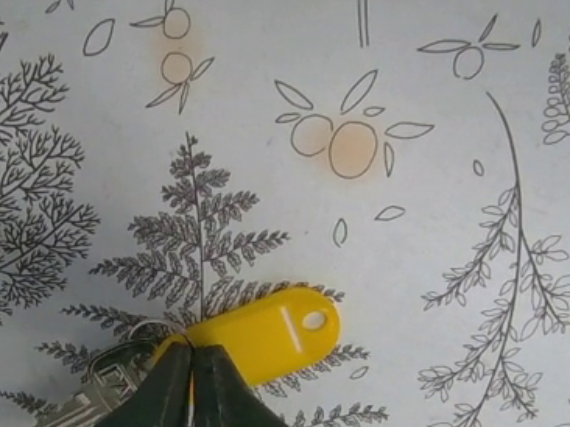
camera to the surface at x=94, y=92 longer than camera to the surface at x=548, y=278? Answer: no
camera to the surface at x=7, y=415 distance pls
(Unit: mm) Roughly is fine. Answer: 148 mm
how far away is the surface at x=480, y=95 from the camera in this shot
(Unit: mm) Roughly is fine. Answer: 144 mm
